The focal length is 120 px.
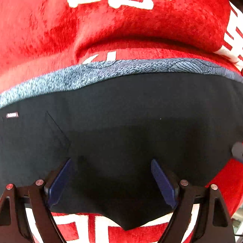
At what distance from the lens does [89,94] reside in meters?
0.148

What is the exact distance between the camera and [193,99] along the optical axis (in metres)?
0.153

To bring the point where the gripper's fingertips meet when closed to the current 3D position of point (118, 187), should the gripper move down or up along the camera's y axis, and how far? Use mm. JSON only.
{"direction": "down", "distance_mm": 32}

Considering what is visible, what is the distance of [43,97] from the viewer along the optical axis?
0.145 metres

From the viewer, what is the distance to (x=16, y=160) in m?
0.111

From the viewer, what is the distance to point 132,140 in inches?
5.24

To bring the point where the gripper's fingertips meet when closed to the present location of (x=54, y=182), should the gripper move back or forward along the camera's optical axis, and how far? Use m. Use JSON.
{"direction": "back", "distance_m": 0.059}

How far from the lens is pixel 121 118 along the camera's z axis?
14.0cm

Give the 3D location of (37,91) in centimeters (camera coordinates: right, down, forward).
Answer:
(-13.0, -5.0, 14.5)

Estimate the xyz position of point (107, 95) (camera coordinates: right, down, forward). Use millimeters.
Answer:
(-18, -34, 147)

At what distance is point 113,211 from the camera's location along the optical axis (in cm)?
10.8

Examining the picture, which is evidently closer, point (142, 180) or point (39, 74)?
point (142, 180)

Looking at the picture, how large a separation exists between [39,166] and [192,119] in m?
0.219

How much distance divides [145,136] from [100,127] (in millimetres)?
55

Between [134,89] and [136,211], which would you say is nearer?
[136,211]

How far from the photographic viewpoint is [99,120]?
13.9cm

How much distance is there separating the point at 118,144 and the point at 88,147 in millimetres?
35

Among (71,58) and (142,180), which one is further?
(71,58)

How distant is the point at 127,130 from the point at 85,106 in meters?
0.061

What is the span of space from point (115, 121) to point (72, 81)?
8.7cm

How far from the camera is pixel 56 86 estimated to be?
0.488 ft

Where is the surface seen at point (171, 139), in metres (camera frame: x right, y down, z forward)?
(0.063, 0.022, 0.135)

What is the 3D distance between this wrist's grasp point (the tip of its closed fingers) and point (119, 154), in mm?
12

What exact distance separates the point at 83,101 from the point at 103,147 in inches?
2.59

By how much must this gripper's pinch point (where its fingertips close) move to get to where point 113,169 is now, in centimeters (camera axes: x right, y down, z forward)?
(0.3, 1.0, -0.4)
